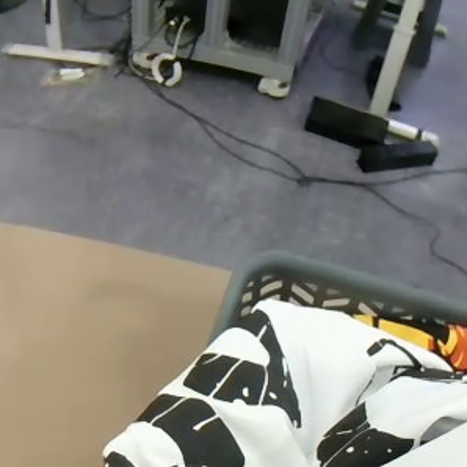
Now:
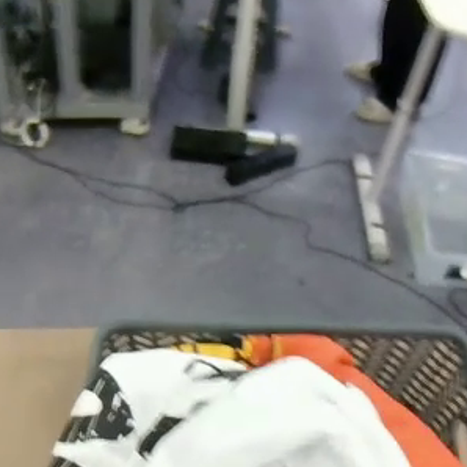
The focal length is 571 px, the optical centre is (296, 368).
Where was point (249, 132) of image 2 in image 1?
[392, 121]
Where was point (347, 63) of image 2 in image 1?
out of view
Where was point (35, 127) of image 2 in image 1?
[168, 64]
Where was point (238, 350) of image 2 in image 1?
[440, 341]
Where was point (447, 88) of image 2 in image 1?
out of view
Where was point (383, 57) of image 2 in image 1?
out of view
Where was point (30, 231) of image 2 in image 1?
[142, 167]
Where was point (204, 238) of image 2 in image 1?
[324, 219]
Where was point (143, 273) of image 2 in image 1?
[252, 239]
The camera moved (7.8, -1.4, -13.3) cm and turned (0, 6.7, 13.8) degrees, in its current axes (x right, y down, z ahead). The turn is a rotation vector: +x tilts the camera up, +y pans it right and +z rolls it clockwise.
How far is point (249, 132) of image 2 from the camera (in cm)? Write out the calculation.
In image 1: (392, 121)
Lens distortion: too large to triangulate
Estimated depth ≈ 198.6 cm
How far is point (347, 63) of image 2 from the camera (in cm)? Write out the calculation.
In image 1: out of view, so can't triangulate
Estimated depth ≈ 248.1 cm
